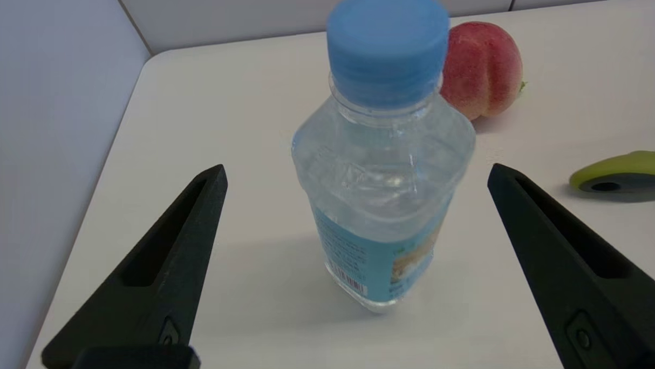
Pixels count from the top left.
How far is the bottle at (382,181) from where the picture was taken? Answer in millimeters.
approximately 117mm
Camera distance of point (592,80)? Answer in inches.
approximately 12.2in
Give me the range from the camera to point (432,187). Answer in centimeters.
approximately 12.0cm
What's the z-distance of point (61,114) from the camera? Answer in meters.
approximately 0.270m
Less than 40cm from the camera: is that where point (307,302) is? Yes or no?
yes
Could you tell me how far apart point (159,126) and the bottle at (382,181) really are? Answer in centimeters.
approximately 27.8cm
